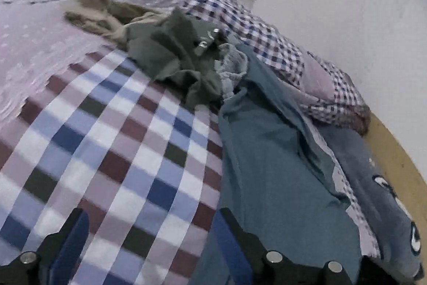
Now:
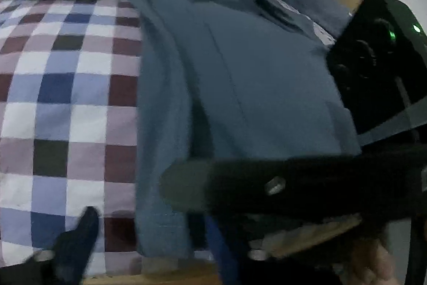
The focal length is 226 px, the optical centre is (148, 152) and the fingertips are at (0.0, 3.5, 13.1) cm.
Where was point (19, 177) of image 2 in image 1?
[109, 244]
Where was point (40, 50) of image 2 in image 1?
[155, 150]
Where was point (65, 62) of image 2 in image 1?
[172, 174]
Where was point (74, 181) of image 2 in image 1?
[149, 263]
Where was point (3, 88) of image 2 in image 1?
[120, 171]
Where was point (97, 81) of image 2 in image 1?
[190, 203]
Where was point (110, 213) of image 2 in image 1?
out of view
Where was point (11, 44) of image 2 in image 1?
[131, 126]
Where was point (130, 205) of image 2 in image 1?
out of view
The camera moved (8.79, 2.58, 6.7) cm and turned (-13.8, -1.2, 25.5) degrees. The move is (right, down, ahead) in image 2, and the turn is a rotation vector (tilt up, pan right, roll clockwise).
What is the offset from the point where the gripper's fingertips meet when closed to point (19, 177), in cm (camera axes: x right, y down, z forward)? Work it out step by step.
In image 1: (109, 244)
Lens distortion: too large to triangulate
Depth by eye ≈ 13.5 cm
Right of the camera ≈ -8.8 cm
Down from the camera ≈ 1.7 cm
Offset = (right, down, depth) - fingertips = (-8.8, 1.7, 13.5) - (0.0, 3.5, 13.1) = (-8.8, -1.8, 0.4) cm
Between the fingers? no
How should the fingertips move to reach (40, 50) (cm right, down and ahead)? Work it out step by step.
In image 1: (155, 150)
Lens distortion: too large to triangulate
Depth by eye ≈ 16.0 cm
Right of the camera ≈ -9.0 cm
Down from the camera ≈ -8.5 cm
Offset = (right, down, depth) - fingertips = (-9.0, -8.5, 16.0) - (0.0, 3.5, 13.1) = (-9.0, -12.0, 2.9) cm
Between the fingers? no
